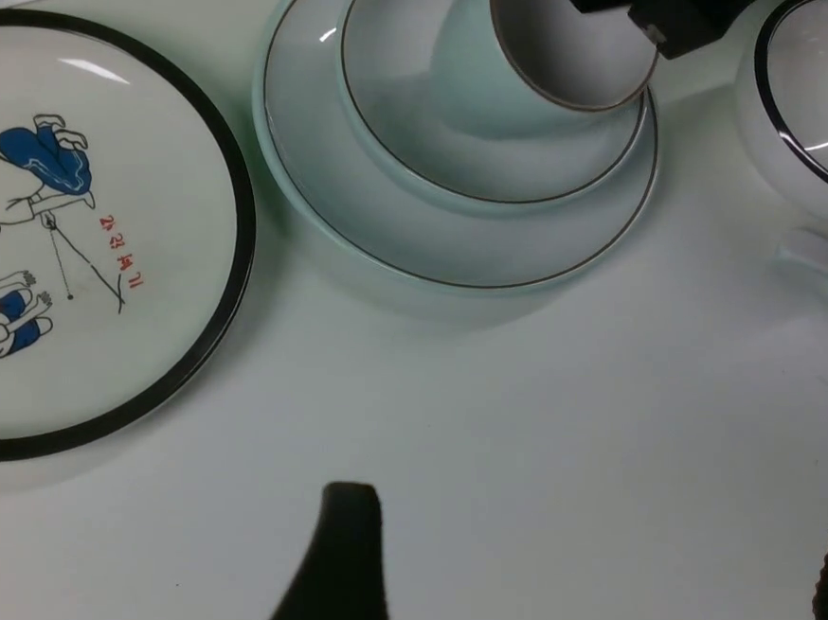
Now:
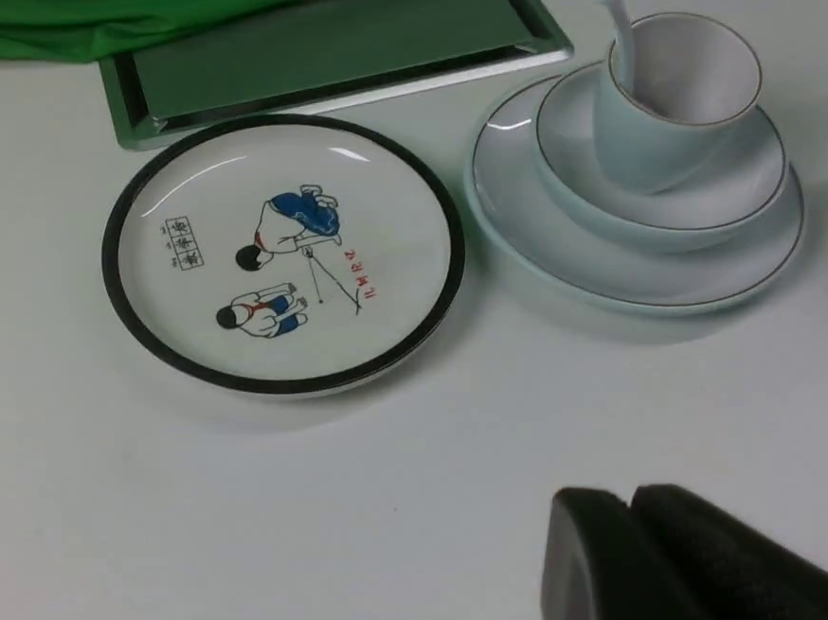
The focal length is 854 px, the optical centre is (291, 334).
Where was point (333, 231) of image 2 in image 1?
[82, 187]
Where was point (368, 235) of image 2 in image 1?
[129, 193]
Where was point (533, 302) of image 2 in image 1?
[343, 277]
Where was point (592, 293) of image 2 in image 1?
[412, 276]
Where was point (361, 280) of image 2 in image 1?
[124, 261]
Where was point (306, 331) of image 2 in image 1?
[52, 344]
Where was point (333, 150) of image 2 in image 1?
[72, 63]
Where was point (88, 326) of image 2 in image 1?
out of view
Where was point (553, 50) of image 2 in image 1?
out of view
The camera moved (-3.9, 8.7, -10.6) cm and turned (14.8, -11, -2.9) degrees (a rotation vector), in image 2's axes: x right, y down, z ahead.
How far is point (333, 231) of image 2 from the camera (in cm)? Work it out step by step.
Match in image 1: (82, 187)
Lens distortion: small
Without the rotation = (82, 187) rotated by (-14.8, 11, 2.9) degrees = (254, 405)
Parallax in y = 405 - 231 = 174 px
Pixels from centre = 405 - 334 = 71 px
Depth = (focal length × move down - pixels from centre × move ahead) / parallax = (854 × 8.7 - 71 × (-10.6)) / 174 = (7429.8 - (-752.6)) / 174 = 8182.4 / 174 = 47.0 cm
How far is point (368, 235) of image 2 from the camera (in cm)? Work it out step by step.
Match in image 1: (129, 193)
Lens distortion: small
Without the rotation = (129, 193) rotated by (-14.8, 11, 2.9) degrees = (298, 412)
Parallax in y = 412 - 235 = 177 px
Pixels from centre = 412 - 334 = 78 px
Depth = (focal length × move down - pixels from centre × move ahead) / parallax = (854 × 8.7 - 78 × (-10.6)) / 177 = (7429.8 - (-826.8)) / 177 = 8256.6 / 177 = 46.6 cm
